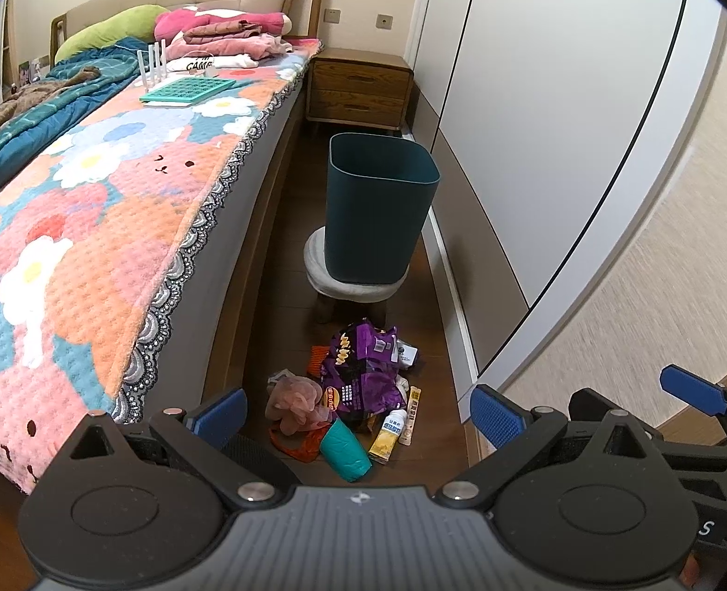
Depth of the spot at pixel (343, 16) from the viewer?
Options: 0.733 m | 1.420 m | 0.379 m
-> 1.420 m
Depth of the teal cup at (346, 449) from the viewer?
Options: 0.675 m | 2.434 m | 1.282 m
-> 0.675 m
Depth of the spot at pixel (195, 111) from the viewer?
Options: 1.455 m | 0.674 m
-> 0.674 m
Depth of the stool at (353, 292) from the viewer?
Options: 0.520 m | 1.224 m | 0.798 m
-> 0.798 m
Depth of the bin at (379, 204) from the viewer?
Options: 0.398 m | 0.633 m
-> 0.633 m
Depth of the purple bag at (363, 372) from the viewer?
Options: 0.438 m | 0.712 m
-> 0.712 m
